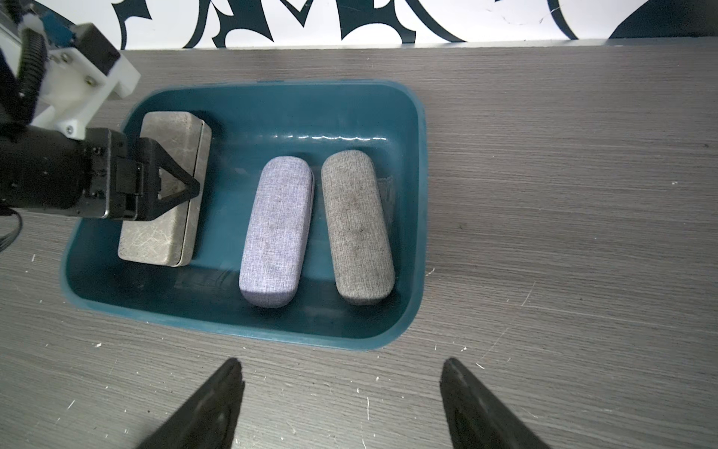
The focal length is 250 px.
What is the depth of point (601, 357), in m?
0.217
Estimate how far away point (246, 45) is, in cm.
45.7
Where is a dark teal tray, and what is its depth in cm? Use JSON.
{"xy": [307, 120], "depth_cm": 30.9}
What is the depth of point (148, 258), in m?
0.264
